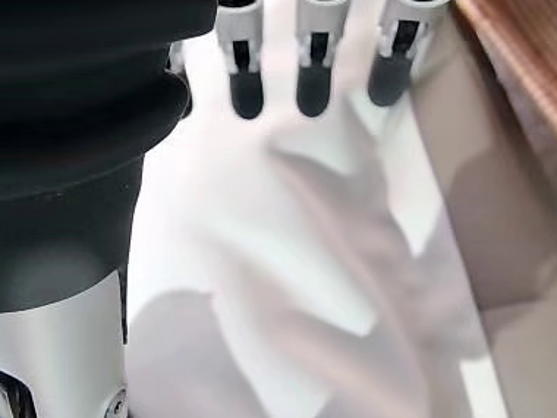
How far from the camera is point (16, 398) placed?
0.060 m

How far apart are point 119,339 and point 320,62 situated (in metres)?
0.122

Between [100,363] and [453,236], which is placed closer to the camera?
[100,363]

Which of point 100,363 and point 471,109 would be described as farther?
point 471,109

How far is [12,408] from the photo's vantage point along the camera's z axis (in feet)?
0.197

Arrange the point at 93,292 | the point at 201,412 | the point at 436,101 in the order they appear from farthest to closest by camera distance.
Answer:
the point at 436,101 > the point at 201,412 > the point at 93,292

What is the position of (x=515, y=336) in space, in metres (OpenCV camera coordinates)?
(0.158, 0.085, 0.317)

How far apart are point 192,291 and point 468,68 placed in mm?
288

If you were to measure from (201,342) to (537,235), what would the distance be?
25.1cm

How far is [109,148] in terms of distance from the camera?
52mm

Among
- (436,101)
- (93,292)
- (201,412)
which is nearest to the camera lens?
(93,292)

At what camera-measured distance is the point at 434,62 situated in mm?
406

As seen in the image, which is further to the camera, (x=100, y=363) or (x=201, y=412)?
(x=201, y=412)

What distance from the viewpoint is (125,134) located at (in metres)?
0.054

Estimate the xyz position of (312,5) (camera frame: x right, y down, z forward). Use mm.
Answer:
(10, -59, 137)

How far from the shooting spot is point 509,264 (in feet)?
1.095

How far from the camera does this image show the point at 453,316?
1.096ft

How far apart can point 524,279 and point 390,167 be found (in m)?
0.126

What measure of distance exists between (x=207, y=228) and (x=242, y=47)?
19.0cm

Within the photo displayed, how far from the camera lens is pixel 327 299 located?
12.40 inches

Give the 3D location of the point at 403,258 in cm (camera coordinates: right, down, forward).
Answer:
(9.4, 3.8, 35.2)

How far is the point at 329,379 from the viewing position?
11.42 inches

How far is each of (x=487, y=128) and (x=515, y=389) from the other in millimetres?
193
